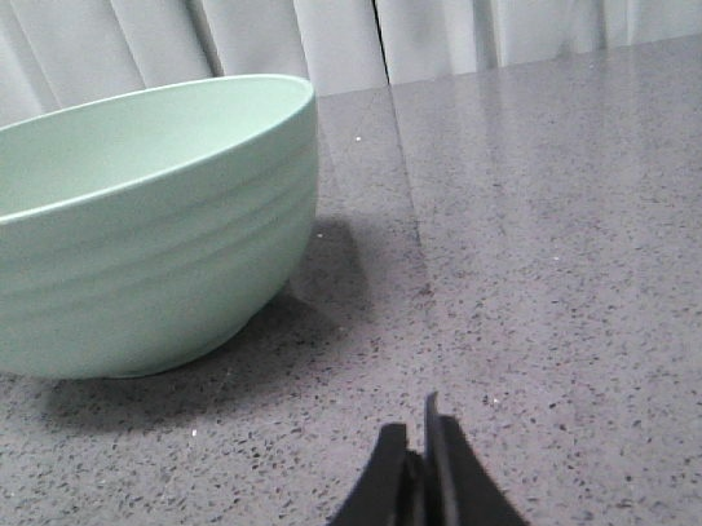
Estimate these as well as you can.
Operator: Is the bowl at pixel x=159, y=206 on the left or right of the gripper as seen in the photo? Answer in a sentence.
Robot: The answer is left.
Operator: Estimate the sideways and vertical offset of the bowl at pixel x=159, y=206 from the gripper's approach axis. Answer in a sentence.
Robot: Move the gripper 0.085 m to the left and 0.025 m up.
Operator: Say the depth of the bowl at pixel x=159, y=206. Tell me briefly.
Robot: Somewhere near 0.208 m.
